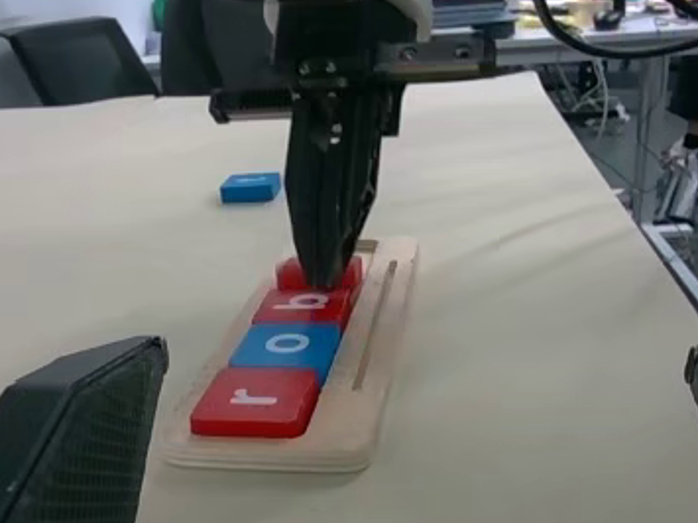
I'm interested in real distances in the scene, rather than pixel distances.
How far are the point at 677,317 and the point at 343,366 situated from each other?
0.399ft

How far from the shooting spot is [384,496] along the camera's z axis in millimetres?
185

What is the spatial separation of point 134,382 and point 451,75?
7.82 inches

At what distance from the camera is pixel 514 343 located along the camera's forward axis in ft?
0.821

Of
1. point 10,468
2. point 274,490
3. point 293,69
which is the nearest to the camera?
point 10,468

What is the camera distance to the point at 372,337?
23.9 cm

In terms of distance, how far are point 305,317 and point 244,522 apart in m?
0.077

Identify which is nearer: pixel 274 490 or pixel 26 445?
pixel 26 445

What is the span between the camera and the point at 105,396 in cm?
8.0

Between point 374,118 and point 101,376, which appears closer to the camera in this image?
point 101,376

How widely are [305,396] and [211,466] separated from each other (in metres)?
0.031

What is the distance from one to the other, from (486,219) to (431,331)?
11.9 centimetres

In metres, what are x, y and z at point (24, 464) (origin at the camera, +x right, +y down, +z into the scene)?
(-0.027, 0.017, 0.064)

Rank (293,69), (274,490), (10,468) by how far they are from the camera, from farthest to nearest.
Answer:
(293,69) → (274,490) → (10,468)

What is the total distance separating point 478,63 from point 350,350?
10.5cm

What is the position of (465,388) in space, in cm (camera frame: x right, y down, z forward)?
(3.5, 3.8, 22.9)

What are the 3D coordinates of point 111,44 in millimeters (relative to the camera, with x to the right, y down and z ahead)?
(-337, -307, 1127)

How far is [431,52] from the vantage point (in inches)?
10.31

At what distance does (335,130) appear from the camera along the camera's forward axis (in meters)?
0.255

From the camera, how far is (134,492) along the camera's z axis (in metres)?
0.088

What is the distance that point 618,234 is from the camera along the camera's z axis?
0.334m

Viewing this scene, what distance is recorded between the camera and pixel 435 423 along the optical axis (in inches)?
8.38

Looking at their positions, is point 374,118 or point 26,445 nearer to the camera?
point 26,445
